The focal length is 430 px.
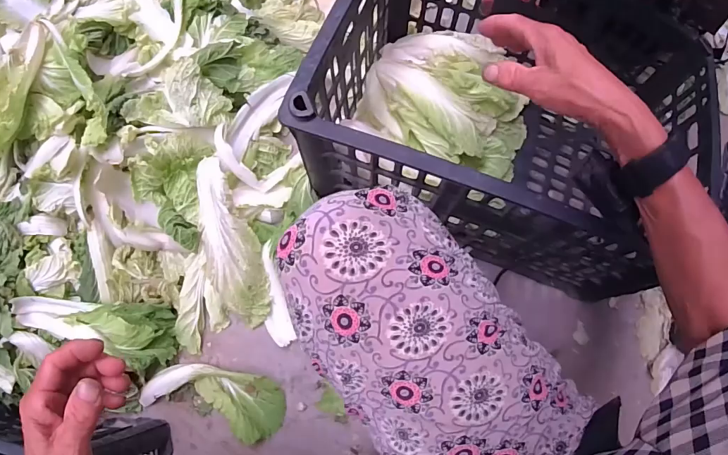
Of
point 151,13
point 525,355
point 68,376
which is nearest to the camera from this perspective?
point 68,376

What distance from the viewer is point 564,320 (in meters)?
0.624

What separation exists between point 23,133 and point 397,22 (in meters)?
0.614

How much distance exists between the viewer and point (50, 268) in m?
0.514

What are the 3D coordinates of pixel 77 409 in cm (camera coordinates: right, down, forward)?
(-18.1, 11.8, 21.4)

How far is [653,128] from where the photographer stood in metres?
0.253

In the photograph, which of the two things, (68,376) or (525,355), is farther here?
(525,355)

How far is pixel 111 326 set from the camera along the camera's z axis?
1.734ft

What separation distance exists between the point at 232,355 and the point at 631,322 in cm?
65.0

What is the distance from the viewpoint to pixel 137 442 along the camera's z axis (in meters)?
0.486

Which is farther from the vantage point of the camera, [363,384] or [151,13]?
[151,13]

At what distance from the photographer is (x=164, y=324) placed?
1.945ft

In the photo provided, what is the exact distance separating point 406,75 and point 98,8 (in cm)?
53.3

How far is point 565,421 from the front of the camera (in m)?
0.293

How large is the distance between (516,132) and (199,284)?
0.544m

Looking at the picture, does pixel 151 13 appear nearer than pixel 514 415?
No

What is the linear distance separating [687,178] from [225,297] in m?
0.570

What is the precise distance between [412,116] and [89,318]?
1.811ft

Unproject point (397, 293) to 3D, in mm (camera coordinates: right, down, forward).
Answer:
(21, 41, 270)

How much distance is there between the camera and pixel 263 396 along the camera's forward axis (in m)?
0.602

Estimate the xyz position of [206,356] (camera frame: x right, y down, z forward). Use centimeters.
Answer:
(-23.8, 19.9, 61.2)

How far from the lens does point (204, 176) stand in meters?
0.589

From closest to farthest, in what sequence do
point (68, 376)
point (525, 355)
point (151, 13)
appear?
point (68, 376) → point (525, 355) → point (151, 13)
